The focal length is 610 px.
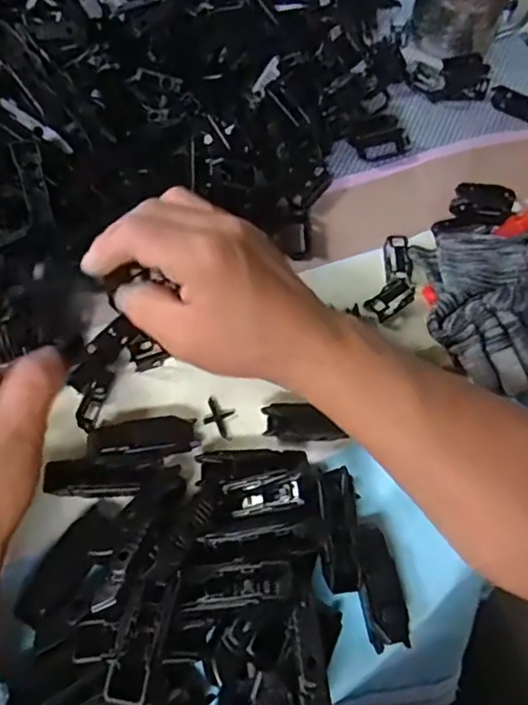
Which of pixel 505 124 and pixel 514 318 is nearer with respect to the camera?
pixel 514 318

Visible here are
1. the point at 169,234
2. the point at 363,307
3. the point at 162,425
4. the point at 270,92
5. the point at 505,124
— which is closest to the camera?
the point at 169,234

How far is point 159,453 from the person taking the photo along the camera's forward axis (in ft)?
1.21

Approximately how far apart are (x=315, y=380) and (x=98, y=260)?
0.13 metres

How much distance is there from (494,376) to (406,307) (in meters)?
0.08

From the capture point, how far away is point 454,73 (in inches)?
25.38

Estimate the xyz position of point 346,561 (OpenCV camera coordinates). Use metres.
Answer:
(0.046, 0.116, 0.335)

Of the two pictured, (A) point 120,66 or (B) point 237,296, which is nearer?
(B) point 237,296

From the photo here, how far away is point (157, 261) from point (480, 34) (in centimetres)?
49.7

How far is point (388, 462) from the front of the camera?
13.52 inches

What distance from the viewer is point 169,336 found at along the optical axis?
1.072 ft

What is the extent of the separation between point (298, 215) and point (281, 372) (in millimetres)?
205

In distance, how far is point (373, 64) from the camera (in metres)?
0.61

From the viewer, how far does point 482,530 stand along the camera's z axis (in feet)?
1.09

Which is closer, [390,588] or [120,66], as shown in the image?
[390,588]

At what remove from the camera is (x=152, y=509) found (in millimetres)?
335

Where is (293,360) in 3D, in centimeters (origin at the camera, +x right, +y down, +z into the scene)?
(1.5, 0.4, 32.1)

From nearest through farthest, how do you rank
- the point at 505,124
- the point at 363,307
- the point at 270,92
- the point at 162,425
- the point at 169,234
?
the point at 169,234 → the point at 162,425 → the point at 363,307 → the point at 270,92 → the point at 505,124

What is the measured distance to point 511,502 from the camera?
1.059ft

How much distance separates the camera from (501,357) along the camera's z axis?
0.41m

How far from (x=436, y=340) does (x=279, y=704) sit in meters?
0.25

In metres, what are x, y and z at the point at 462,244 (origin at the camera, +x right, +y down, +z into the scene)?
(0.145, -0.079, 0.446)
